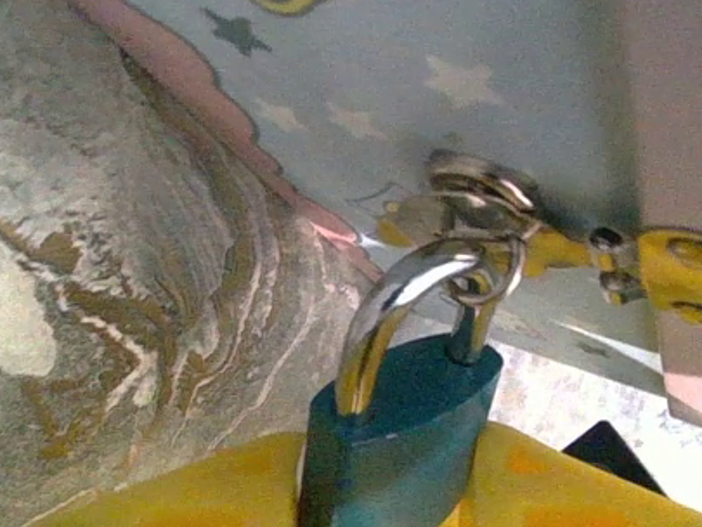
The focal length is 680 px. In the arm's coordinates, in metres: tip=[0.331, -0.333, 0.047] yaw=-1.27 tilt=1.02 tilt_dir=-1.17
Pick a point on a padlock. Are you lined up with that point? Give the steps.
Padlock: at (397, 448)
Going straight down, the gripper lands at: (217, 399)
Offset right in the picture ≈ -0.013 m (measured parallel to the ground, though from here the point appears right of the landing spot)
Offset up in the picture ≈ 0.016 m (measured parallel to the ground, though from here the point appears below the landing spot)
Picture right, in the arm's axes = (cos(yaw), sin(yaw)) = (cos(-1.27), sin(-1.27)) = (0.296, -0.955)
Picture up, in the arm's axes = (-sin(yaw), cos(yaw)) = (0.955, 0.296)
Move = offset right × picture right + offset up × picture up = -0.013 × (0.296, -0.955) + 0.016 × (0.955, 0.296) = (0.011, 0.017) m
Goal = tip + move = (0.331, -0.333) + (0.011, 0.017) = (0.342, -0.316) m
Length of the move = √(0.011² + 0.017²) = 0.02025 m
Lined up (within 0.02 m)? 0.02025 ≥ 0.02, so no
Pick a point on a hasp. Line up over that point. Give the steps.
Hasp: at (475, 188)
Going straight down, the gripper lands at: (217, 399)
Offset right in the picture ≈ -0.006 m (measured parallel to the ground, though from here the point appears right of the landing spot)
Offset up in the picture ≈ 0.045 m
Picture right, in the arm's axes = (cos(yaw), sin(yaw)) = (cos(-1.27), sin(-1.27)) = (0.296, -0.955)
Picture up, in the arm's axes = (-sin(yaw), cos(yaw)) = (0.955, 0.296)
Move = offset right × picture right + offset up × picture up = -0.006 × (0.296, -0.955) + 0.045 × (0.955, 0.296) = (0.041, 0.019) m
Goal = tip + move = (0.331, -0.333) + (0.041, 0.019) = (0.372, -0.314) m
Length of the move = √(0.041² + 0.019²) = 0.045 m
Lined up before moving (within 0.02 m)? 0.045 ≥ 0.02, so no
